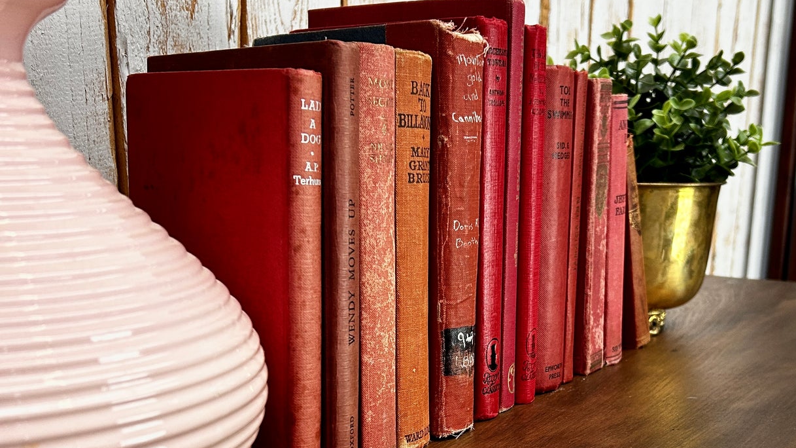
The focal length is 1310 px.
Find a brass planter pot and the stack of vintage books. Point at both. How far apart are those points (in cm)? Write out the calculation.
Brass planter pot: at (675, 242), depth ≈ 94.6 cm
Stack of vintage books: at (396, 219), depth ≈ 66.1 cm
Offset across the image ≈ 18.6 cm
Depth offset = 94.6 − 66.1 = 28.5 cm
Straight-line distance = √(offset across the image² + depth offset²) = √(18.6² + 28.5²) = 34.0 cm
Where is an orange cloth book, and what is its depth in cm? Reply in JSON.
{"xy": [377, 260], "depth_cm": 65.0}
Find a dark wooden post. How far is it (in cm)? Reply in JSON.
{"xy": [793, 113], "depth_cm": 176.4}
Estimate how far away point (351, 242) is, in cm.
63.8
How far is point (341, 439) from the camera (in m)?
0.651
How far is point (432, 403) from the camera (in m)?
0.711
